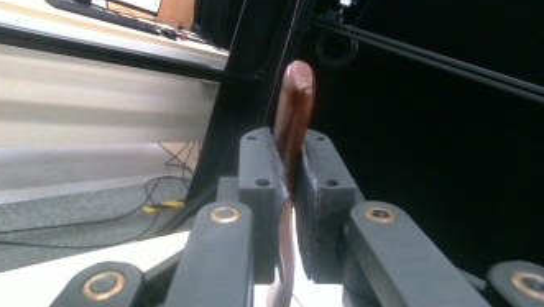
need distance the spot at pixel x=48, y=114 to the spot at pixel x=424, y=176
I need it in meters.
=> 1.338 meters
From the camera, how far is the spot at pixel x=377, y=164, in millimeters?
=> 1286 millimeters
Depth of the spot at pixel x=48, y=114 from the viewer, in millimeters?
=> 1252 millimeters
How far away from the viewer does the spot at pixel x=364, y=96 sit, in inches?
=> 51.8 inches
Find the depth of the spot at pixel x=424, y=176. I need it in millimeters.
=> 1196 millimeters
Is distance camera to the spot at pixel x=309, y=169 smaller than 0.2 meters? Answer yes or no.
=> yes
